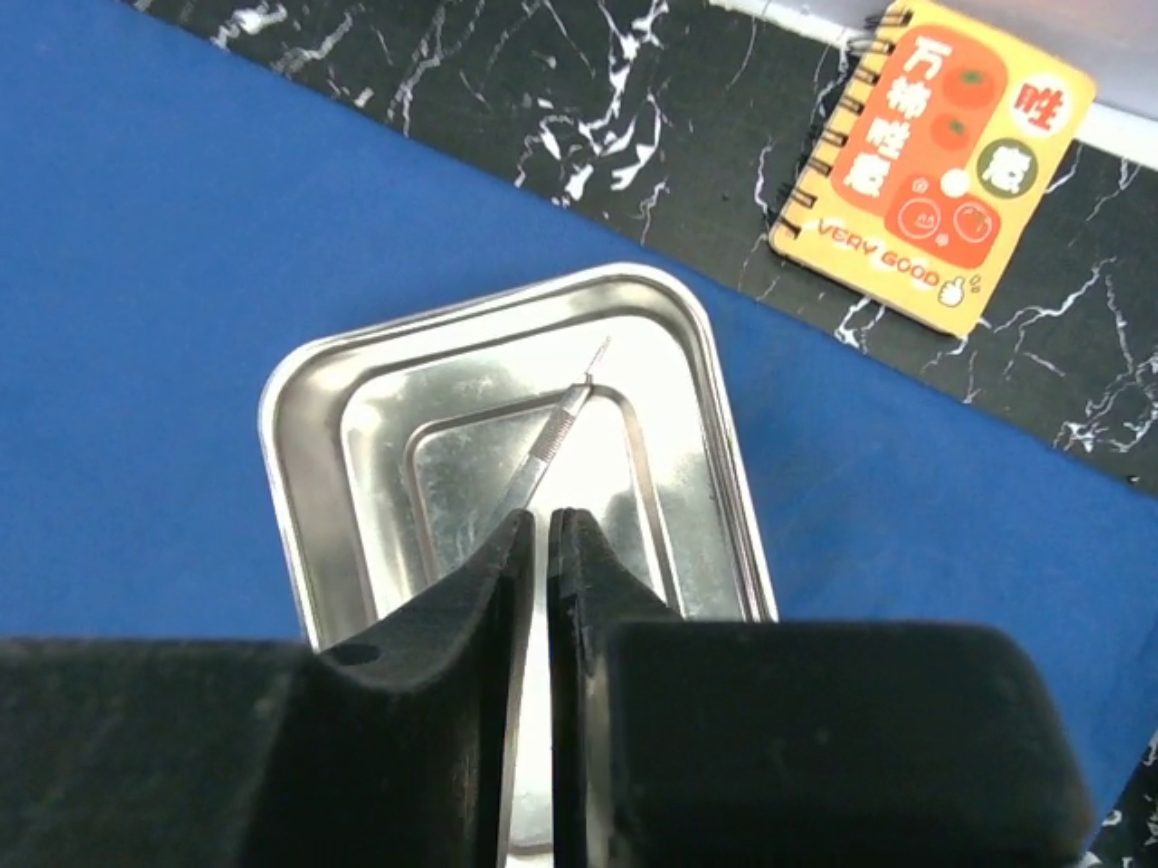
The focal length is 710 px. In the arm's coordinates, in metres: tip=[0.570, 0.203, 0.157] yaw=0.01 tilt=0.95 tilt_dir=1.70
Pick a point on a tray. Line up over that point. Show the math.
Tray: pixel (400, 425)
Going straight down, the gripper lands at: (605, 504)
Error right in the image ~ -0.083 m
Error up in the image ~ 0.031 m
Image right, in the arm's axes = (cos(yaw), sin(yaw)) = (cos(0.01), sin(0.01)) = (1.000, 0.010)
Image up, in the arm's axes = (-sin(yaw), cos(yaw)) = (-0.010, 1.000)
Move = error right * image right + error up * image up = -0.083 * (1.000, 0.010) + 0.031 * (-0.010, 1.000) = (-0.083, 0.030) m
Goal = tip + move = (0.570, 0.203) + (-0.083, 0.030) = (0.487, 0.233) m
Length of the move = sqrt((-0.083)**2 + 0.030**2) = 0.088 m
Lined up to begin with (within 0.02 m)? 0.088 >= 0.02, so no
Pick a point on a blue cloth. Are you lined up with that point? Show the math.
Blue cloth: pixel (207, 217)
Going straight down, the gripper lands at: (605, 504)
Error right in the image ~ -0.168 m
Error up in the image ~ 0.120 m
Image right, in the arm's axes = (cos(yaw), sin(yaw)) = (cos(0.01), sin(0.01)) = (1.000, 0.010)
Image up, in the arm's axes = (-sin(yaw), cos(yaw)) = (-0.010, 1.000)
Move = error right * image right + error up * image up = -0.168 * (1.000, 0.010) + 0.120 * (-0.010, 1.000) = (-0.169, 0.118) m
Goal = tip + move = (0.570, 0.203) + (-0.169, 0.118) = (0.401, 0.321) m
Length of the move = sqrt((-0.169)**2 + 0.118**2) = 0.206 m
Lined up (within 0.02 m)? 0.206 >= 0.02, so no
